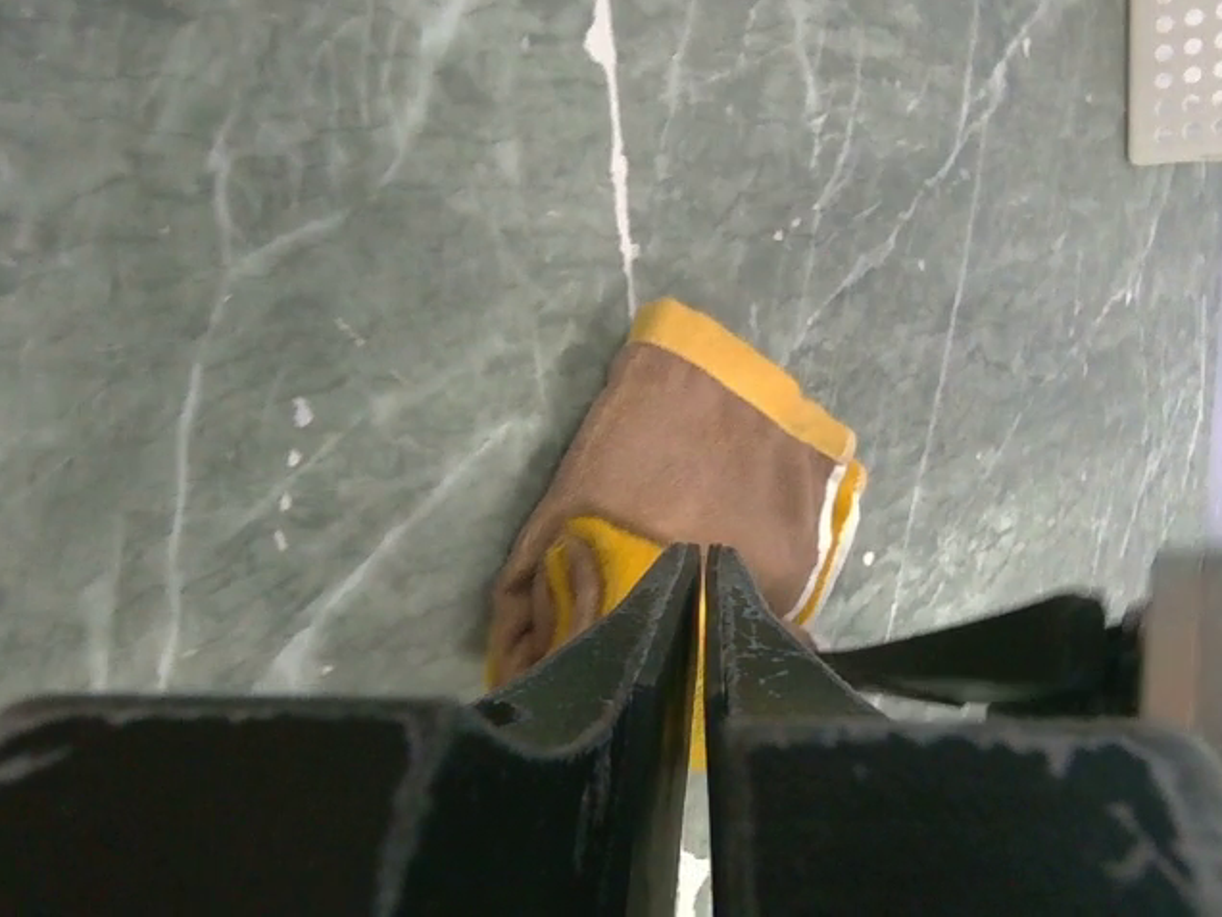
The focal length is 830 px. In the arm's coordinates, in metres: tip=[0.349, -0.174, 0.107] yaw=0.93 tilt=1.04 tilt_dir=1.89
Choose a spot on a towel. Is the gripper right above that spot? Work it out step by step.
Towel: at (711, 460)
Where the gripper would land: (445, 495)
Gap right in the image ≈ 0.085 m
Gap up in the image ≈ 0.005 m
Image right, in the arm's axes = (cos(yaw), sin(yaw)) = (cos(0.93), sin(0.93)) = (0.598, 0.802)
Image up, in the arm's axes = (-sin(yaw), cos(yaw)) = (-0.802, 0.598)
Move = gap right × image right + gap up × image up = 0.085 × (0.598, 0.802) + 0.005 × (-0.802, 0.598) = (0.047, 0.071) m
Goal = tip + move = (0.349, -0.174) + (0.047, 0.071) = (0.396, -0.103) m
Length of the move = √(0.047² + 0.071²) = 0.085 m
Lined up (within 0.02 m)? 0.085 ≥ 0.02, so no
